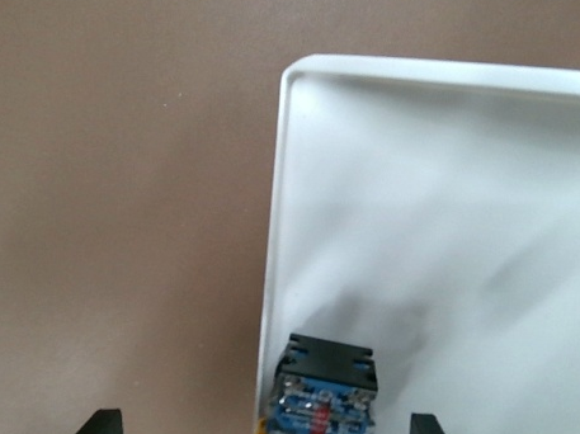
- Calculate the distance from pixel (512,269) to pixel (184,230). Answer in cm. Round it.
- Measured in 3D, the distance from pixel (512,269) to pixel (184,230) is 22cm.
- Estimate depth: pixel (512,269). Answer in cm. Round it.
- The distance between the lens and pixel (512,269) is 17cm.
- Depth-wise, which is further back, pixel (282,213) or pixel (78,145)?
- Between pixel (282,213) and pixel (78,145), the more distant from the lens is pixel (78,145).
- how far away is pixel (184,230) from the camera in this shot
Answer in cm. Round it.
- Along the camera's viewing axis, pixel (184,230) is 33cm out.
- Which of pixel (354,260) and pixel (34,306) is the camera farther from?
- As for pixel (354,260) and pixel (34,306), the farther away is pixel (34,306).
